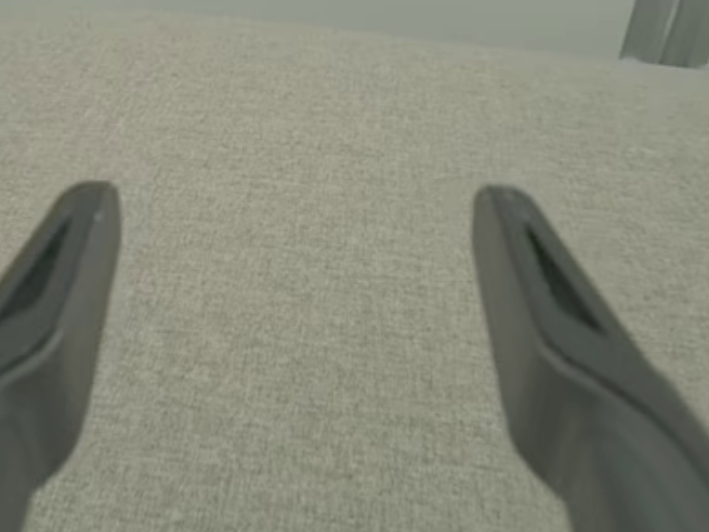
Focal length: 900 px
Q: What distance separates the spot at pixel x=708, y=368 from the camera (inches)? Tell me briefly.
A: Depth: 11.2 inches.
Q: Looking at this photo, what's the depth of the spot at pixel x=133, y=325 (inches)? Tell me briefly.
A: 10.8 inches, roughly.
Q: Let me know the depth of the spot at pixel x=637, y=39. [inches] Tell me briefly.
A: Depth: 30.6 inches.
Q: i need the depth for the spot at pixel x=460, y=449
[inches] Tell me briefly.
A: It's 9.9 inches away.
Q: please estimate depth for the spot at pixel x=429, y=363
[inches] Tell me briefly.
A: It's about 10.7 inches away.
